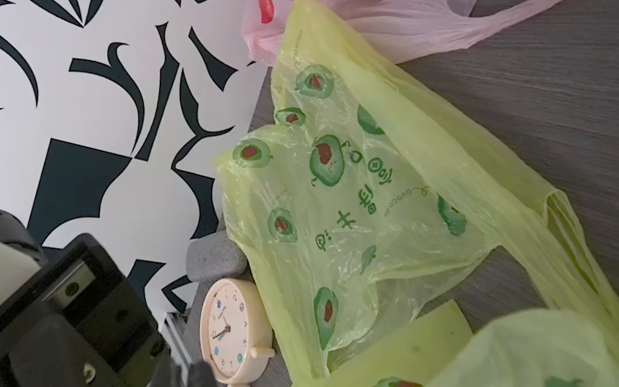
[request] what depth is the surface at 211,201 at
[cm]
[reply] That's 78.3 cm.
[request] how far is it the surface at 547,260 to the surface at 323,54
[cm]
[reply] Roughly 28.1 cm in a straight line.
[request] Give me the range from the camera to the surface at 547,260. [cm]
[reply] About 35.8 cm from the camera.
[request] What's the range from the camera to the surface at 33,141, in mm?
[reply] That's 558 mm.
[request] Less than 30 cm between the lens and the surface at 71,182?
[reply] No.
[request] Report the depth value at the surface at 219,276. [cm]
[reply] It's about 65.1 cm away.
